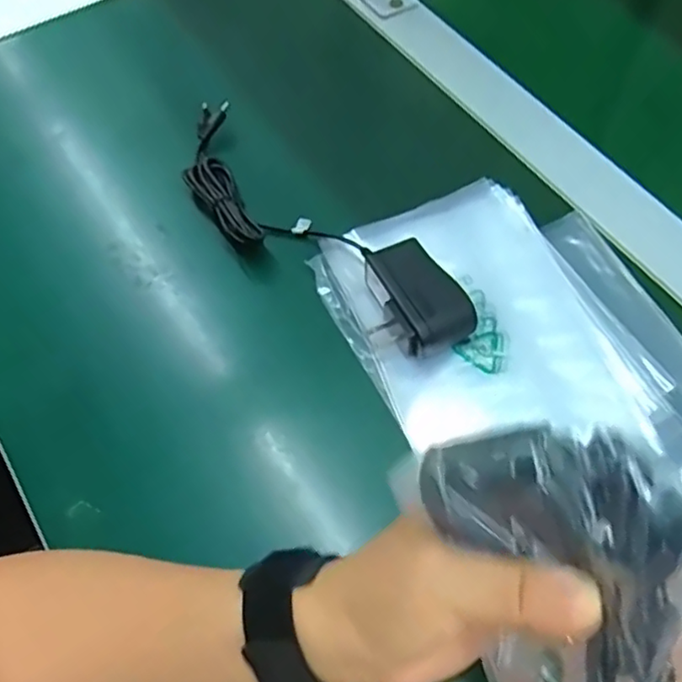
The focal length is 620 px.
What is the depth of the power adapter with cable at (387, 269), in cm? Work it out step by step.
Opposite edges: (197, 130), (473, 334)
True size ≈ 22.7 cm
Apparent size = √((473 − 197)² + (334 − 130)²) = 343 px
Depth = focal length × true size / apparent size = 620 × 22.7 / 343 = 41.0 cm
